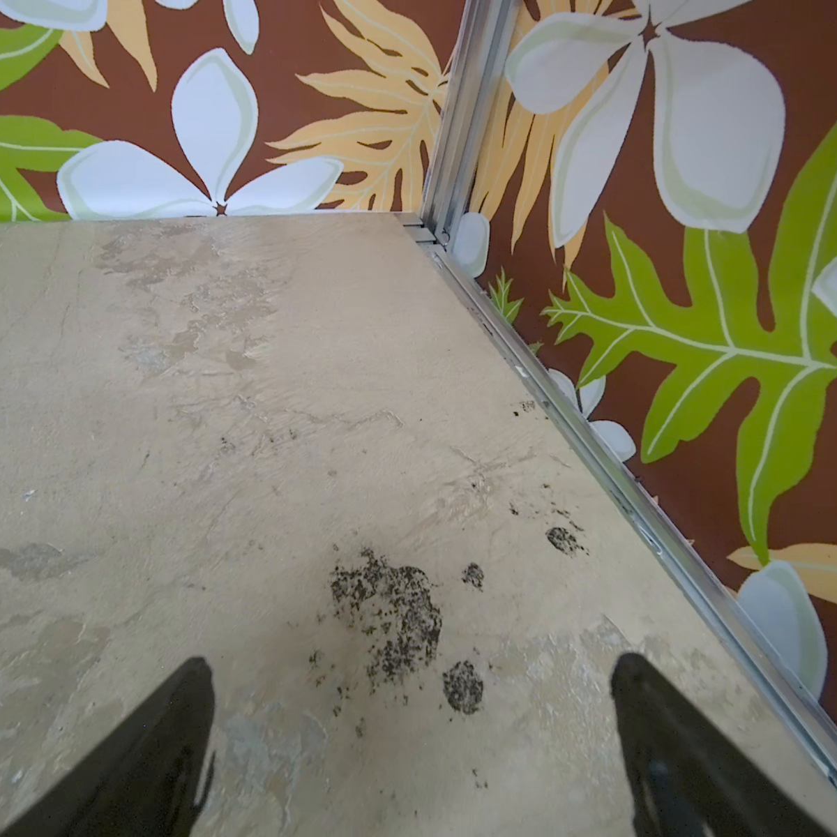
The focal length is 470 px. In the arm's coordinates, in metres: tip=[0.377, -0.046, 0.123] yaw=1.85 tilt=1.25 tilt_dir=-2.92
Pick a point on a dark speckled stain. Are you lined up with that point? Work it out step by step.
Dark speckled stain: pixel (386, 609)
Going straight down, the gripper lands at: (352, 789)
Error right in the image ≈ 0.010 m
Error up in the image ≈ 0.063 m
Image right, in the arm's axes = (cos(yaw), sin(yaw)) = (cos(1.85), sin(1.85)) = (-0.276, 0.961)
Image up, in the arm's axes = (-sin(yaw), cos(yaw)) = (-0.961, -0.276)
Move = error right × image right + error up × image up = 0.010 × (-0.276, 0.961) + 0.063 × (-0.961, -0.276) = (-0.063, -0.008) m
New position = tip + move = (0.377, -0.046) + (-0.063, -0.008) = (0.314, -0.054) m
Length of the move = √((-0.063)² + (-0.008)²) = 0.064 m
Lined up (within 0.02 m)? 0.064 ≥ 0.02, so no
